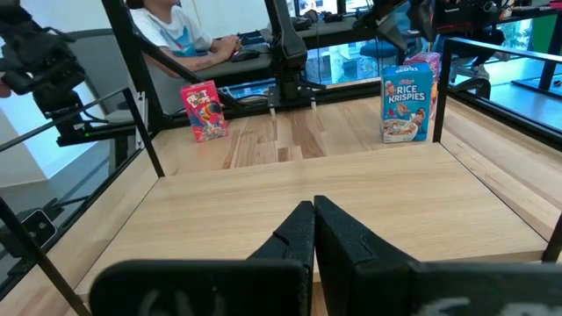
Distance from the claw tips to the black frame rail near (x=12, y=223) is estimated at 26.8 centimetres.
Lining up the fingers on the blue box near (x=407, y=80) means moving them 18.0 centimetres right and 1.5 centimetres up.
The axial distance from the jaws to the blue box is 37.0 centimetres.
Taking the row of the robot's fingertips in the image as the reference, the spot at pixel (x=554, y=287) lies below it.
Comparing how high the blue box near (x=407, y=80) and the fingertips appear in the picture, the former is higher.
